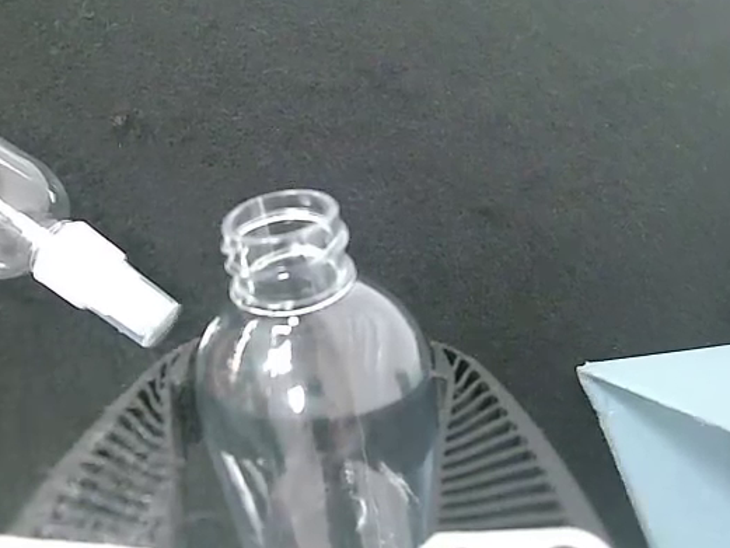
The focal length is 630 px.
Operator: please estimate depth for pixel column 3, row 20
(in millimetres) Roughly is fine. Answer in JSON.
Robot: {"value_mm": 250}
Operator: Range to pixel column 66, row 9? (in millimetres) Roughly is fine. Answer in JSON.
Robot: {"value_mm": 257}
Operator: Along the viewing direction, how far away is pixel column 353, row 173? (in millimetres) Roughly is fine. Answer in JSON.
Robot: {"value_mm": 245}
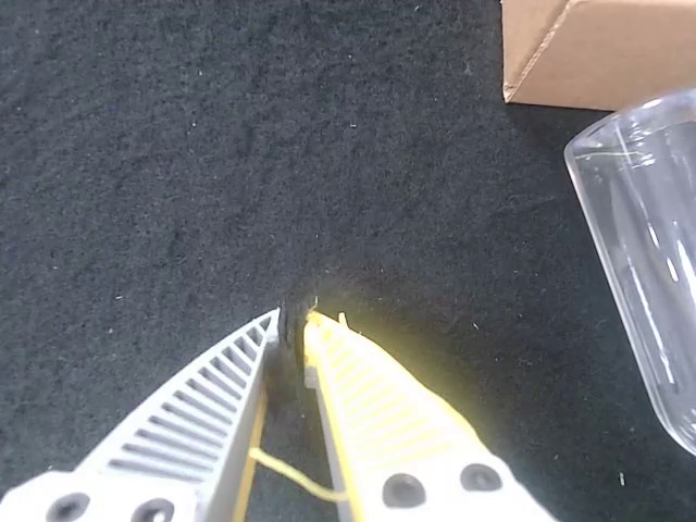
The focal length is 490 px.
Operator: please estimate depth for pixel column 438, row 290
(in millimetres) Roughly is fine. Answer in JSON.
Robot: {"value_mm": 150}
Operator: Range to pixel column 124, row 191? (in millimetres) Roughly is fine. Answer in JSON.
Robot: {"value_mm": 157}
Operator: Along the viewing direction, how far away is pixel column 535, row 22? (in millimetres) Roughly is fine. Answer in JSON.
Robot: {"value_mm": 135}
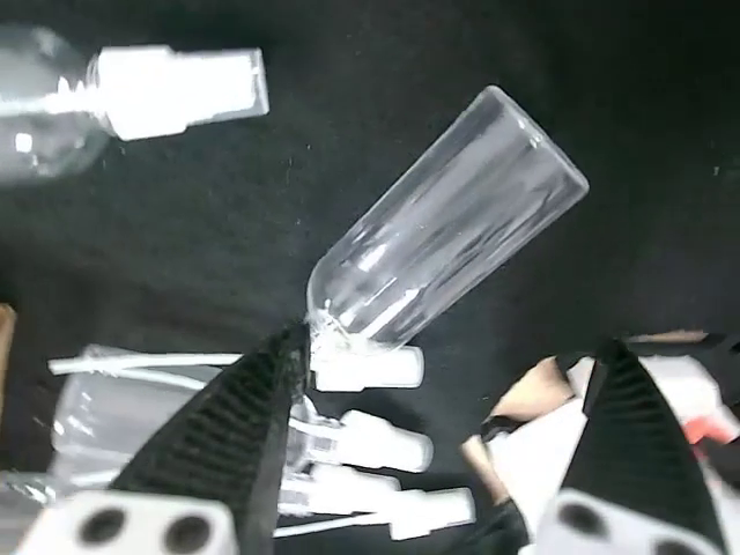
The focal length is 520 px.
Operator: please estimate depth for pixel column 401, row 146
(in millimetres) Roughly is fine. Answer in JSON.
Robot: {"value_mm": 174}
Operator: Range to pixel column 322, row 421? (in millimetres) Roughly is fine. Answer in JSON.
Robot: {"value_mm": 230}
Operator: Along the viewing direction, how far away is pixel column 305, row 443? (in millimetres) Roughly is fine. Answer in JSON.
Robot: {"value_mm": 223}
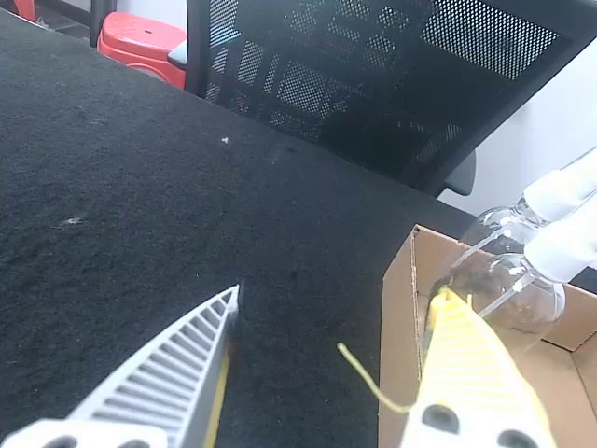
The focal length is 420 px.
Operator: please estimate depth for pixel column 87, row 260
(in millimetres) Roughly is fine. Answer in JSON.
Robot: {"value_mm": 233}
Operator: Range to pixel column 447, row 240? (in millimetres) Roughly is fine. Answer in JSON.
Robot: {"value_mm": 268}
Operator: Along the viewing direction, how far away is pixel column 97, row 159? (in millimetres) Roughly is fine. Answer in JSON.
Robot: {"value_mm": 296}
